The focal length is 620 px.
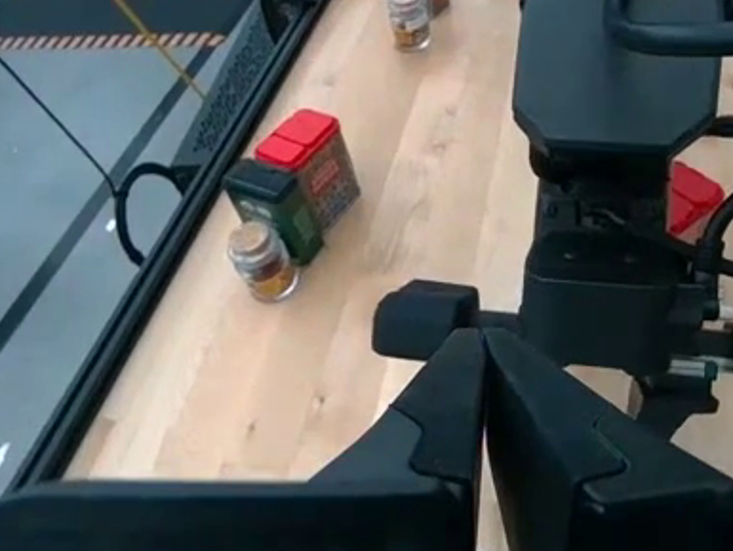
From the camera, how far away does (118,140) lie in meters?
2.231

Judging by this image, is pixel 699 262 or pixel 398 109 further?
pixel 398 109

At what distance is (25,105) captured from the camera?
252.8cm

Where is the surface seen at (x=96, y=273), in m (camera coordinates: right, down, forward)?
(-0.761, -0.007, 1.819)

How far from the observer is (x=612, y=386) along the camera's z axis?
0.367m

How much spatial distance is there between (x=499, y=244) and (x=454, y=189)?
7.6 centimetres

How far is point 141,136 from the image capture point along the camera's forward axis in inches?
87.35

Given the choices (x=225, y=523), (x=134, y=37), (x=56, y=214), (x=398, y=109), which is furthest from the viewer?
(x=134, y=37)

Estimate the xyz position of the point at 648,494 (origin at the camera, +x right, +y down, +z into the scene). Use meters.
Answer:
(0.025, 0.019, 0.052)

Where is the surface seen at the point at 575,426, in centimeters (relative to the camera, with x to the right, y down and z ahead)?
(2.4, 1.7, 6.9)

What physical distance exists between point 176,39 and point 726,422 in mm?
2685

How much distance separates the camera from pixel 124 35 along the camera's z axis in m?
2.728

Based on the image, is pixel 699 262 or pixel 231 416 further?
pixel 231 416

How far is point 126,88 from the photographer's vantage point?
8.006 feet

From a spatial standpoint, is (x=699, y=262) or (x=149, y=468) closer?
(x=699, y=262)

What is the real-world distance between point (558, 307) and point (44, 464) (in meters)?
0.386

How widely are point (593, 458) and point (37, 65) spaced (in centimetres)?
314.4

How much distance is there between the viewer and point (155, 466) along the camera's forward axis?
434 mm

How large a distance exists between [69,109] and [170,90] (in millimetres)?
411

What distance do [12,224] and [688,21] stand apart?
2.256 meters

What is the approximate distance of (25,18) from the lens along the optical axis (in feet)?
9.966

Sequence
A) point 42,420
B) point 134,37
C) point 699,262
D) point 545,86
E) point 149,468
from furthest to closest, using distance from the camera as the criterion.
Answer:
point 134,37 → point 42,420 → point 149,468 → point 699,262 → point 545,86

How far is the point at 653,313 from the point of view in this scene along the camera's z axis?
0.193m
